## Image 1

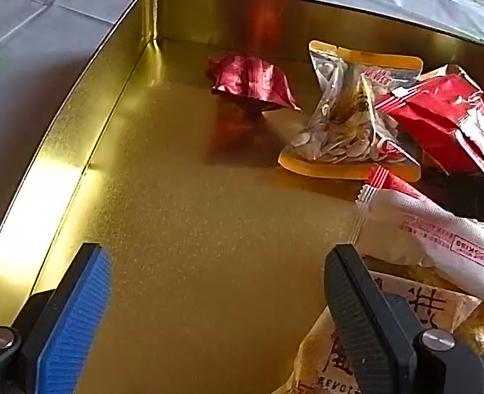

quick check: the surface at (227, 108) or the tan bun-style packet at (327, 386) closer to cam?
The tan bun-style packet at (327, 386).
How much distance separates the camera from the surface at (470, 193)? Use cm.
15.9cm.
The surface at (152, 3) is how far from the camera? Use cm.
28.5cm.
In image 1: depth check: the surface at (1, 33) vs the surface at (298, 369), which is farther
The surface at (1, 33).
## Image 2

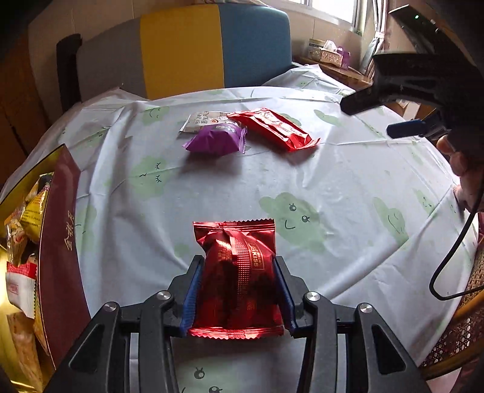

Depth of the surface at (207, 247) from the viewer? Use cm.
10.3cm.
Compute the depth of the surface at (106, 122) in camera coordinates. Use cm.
26.9cm.
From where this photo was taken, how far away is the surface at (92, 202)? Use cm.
15.6cm.
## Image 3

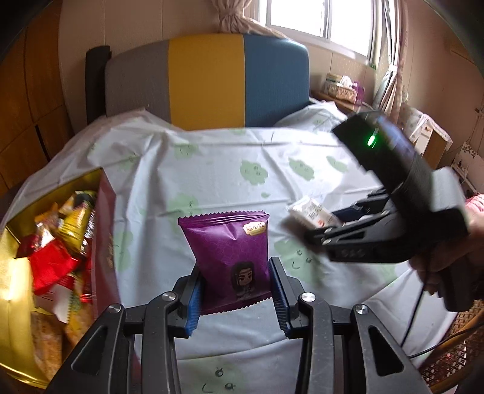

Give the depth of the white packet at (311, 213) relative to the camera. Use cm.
21.5cm.
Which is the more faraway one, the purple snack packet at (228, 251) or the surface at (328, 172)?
The surface at (328, 172).
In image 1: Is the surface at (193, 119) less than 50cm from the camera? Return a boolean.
True
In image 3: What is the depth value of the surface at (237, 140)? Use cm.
36.8cm.
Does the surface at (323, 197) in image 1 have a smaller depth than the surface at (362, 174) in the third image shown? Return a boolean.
True
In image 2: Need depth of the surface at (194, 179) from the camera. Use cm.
17.4cm.
